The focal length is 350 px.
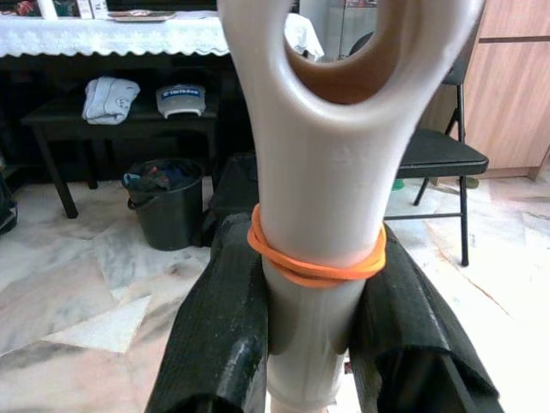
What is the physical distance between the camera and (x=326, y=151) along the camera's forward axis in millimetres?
62

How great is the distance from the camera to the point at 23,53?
122.0cm

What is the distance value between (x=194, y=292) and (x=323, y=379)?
0.133ft

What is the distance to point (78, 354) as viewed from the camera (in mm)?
964

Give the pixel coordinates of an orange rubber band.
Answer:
(317, 269)

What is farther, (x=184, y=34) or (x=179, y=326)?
(x=184, y=34)

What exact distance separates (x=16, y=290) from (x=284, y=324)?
1.411 metres

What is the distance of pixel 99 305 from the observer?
1.104m

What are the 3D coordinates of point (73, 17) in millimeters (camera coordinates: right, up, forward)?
(-731, 669, 1250)

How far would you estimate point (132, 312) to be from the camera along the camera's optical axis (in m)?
1.082

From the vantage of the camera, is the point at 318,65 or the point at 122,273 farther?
the point at 122,273

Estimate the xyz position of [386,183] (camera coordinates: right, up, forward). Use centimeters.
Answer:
(2.0, 0.4, 6.3)

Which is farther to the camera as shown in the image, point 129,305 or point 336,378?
point 129,305

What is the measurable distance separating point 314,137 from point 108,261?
138.2 centimetres

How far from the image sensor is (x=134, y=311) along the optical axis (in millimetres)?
1085

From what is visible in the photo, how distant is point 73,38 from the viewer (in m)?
1.199

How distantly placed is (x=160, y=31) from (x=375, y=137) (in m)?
1.355

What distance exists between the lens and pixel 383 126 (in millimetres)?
62
